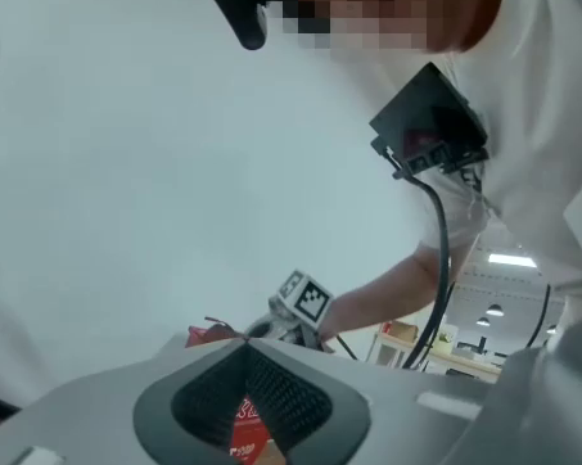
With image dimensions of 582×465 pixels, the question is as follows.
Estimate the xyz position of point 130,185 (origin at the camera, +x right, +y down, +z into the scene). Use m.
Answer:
(-0.383, -0.124, 0.369)

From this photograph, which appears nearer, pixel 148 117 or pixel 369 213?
pixel 148 117

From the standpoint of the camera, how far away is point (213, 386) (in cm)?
6.7

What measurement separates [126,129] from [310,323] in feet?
1.99

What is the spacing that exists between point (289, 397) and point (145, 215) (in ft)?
1.62

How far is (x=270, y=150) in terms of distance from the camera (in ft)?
2.10

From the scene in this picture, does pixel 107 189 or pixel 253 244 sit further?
pixel 253 244

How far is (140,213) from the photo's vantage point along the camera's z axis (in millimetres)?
384

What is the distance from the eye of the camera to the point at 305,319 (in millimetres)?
290

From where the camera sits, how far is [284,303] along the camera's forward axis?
0.29m

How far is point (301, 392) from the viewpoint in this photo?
2.48 inches

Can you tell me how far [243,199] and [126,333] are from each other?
1.617 ft

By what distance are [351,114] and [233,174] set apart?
2.688 ft

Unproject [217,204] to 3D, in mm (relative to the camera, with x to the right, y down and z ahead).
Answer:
(-202, -80, 514)

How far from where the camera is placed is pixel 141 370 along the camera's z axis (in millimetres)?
53

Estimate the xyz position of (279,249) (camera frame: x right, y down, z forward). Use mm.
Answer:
(-38, 59, 653)

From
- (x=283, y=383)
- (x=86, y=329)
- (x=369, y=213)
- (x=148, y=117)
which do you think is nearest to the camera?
(x=283, y=383)

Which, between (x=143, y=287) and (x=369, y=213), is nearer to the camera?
(x=143, y=287)

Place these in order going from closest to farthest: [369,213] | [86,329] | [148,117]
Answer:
[86,329] < [148,117] < [369,213]

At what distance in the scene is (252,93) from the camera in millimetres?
604

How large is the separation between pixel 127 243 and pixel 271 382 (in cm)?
47.5

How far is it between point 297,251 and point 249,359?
616 millimetres

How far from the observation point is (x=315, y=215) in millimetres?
772
